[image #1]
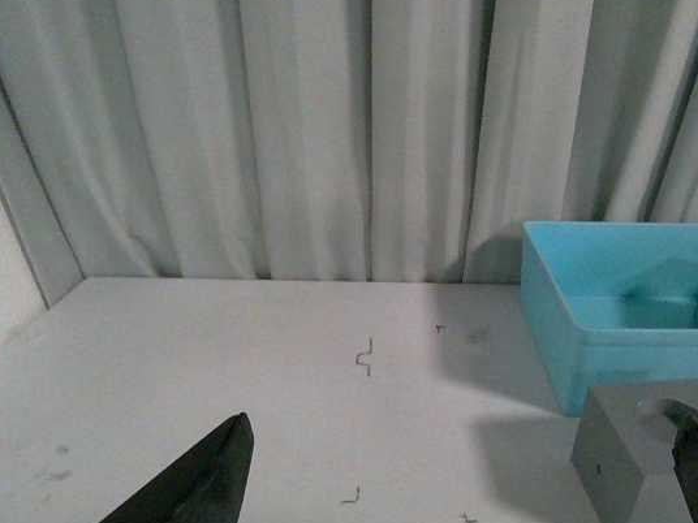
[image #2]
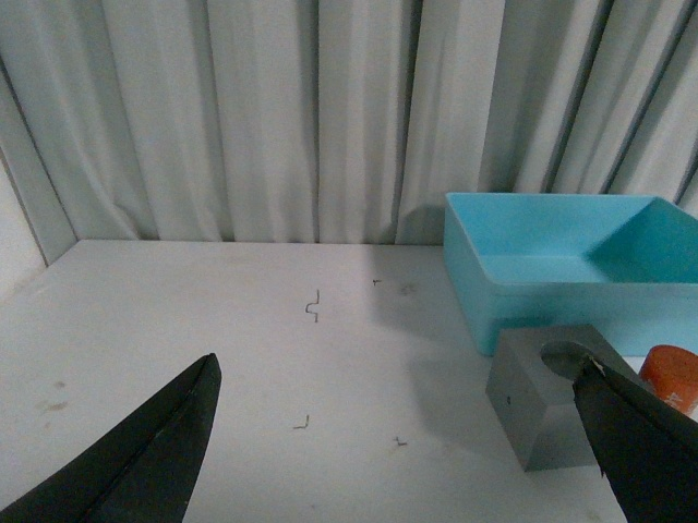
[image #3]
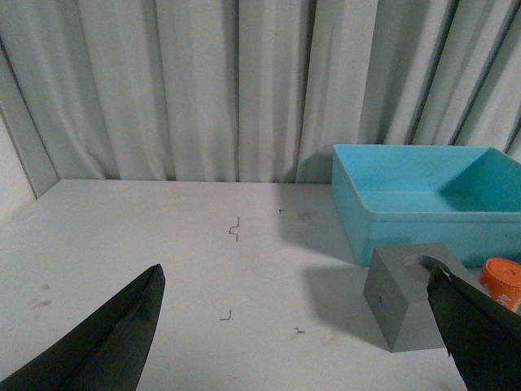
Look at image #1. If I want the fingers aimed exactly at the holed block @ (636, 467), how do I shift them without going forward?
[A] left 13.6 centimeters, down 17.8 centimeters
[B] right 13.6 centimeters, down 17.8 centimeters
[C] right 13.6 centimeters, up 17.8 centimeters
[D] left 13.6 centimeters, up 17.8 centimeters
B
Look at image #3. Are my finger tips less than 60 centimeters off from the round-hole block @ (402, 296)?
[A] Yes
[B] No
A
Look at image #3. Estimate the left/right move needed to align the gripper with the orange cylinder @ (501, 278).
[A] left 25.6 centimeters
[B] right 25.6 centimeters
B
